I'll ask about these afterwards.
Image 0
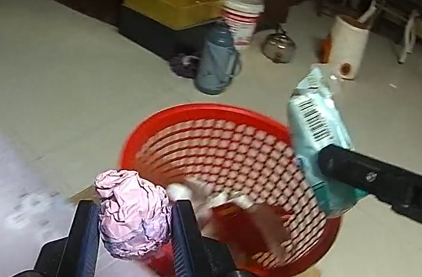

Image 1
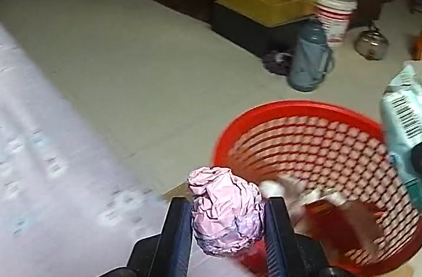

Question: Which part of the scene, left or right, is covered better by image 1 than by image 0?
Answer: left

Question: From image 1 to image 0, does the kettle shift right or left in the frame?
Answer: left

